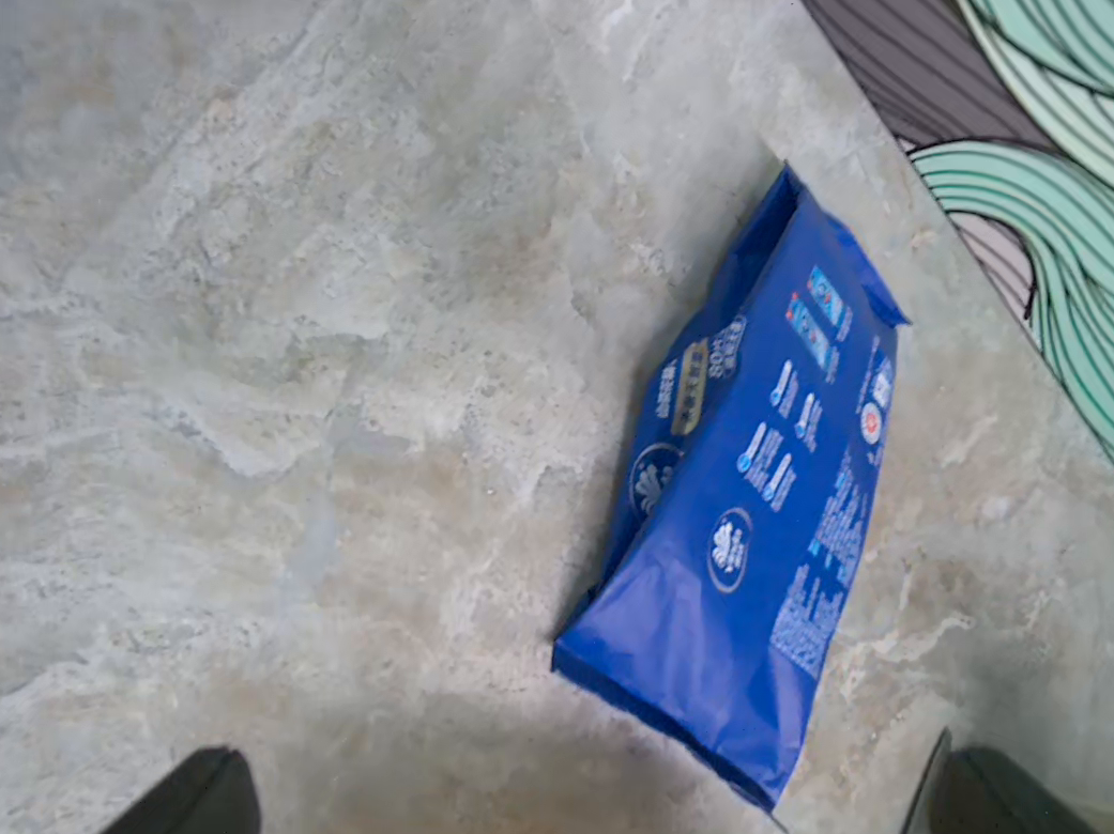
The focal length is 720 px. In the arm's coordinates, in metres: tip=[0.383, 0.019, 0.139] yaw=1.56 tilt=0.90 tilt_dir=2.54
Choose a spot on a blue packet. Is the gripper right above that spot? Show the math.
Blue packet: pixel (759, 503)
Going straight down, the gripper lands at: (319, 673)
Gap right in the picture ≈ 0.143 m
Gap up in the picture ≈ 0.048 m
Picture right, in the arm's axes = (cos(yaw), sin(yaw)) = (cos(1.56), sin(1.56)) = (0.011, 1.000)
Picture up, in the arm's axes = (-sin(yaw), cos(yaw)) = (-1.000, 0.011)
Move = gap right × picture right + gap up × picture up = 0.143 × (0.011, 1.000) + 0.048 × (-1.000, 0.011) = (-0.046, 0.144) m
Goal = tip + move = (0.383, 0.019) + (-0.046, 0.144) = (0.337, 0.163) m
Distance to move = √((-0.046)² + 0.144²) = 0.151 m
Lined up (within 0.02 m)? 0.151 ≥ 0.02, so no
